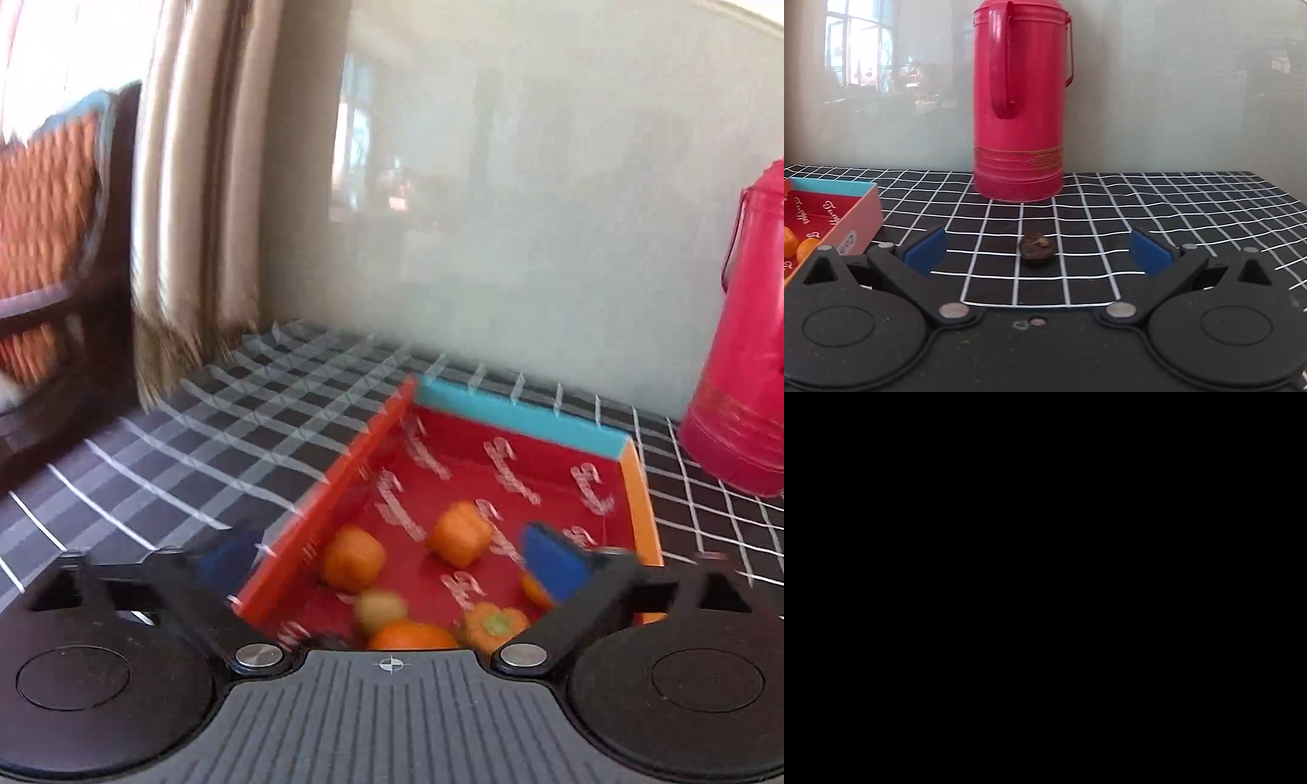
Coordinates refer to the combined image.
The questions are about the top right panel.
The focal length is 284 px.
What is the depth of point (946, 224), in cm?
33.8
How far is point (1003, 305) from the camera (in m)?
0.215
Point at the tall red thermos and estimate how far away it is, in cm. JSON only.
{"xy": [1021, 83], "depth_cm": 35.9}
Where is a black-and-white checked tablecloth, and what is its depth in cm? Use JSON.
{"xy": [1178, 209], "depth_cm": 39.0}
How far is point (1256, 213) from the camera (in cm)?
35.7
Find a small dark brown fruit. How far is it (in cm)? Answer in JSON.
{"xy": [1037, 248], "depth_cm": 26.8}
